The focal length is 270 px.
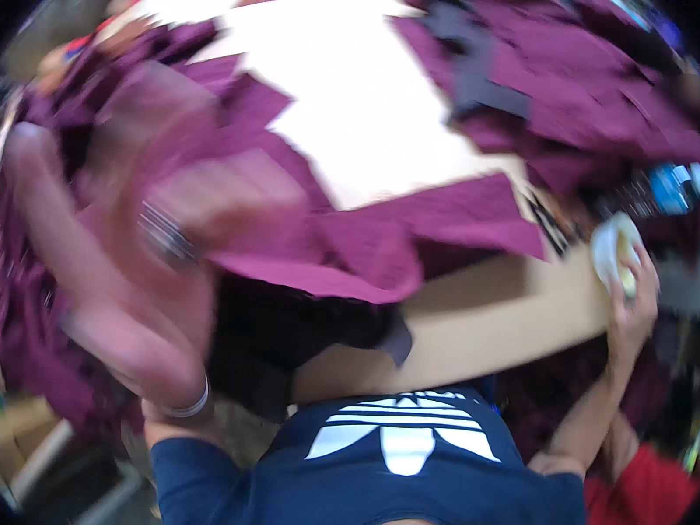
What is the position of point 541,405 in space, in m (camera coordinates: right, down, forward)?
(0.515, 0.375, 0.500)

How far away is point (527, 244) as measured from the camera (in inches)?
9.18

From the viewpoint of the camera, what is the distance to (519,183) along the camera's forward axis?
0.275 m

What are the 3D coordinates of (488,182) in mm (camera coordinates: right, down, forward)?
(161, -95, 273)

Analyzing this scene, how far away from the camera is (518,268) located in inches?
10.43

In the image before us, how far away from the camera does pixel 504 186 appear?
0.272 metres

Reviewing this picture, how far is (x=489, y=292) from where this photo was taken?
26.6 centimetres

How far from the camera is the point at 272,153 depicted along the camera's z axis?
25.6 centimetres

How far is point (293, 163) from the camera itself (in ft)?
0.846

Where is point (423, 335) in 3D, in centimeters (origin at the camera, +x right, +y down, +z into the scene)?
(7.6, 7.6, 26.5)

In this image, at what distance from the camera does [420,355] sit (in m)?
0.265

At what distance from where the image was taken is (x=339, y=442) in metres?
0.192
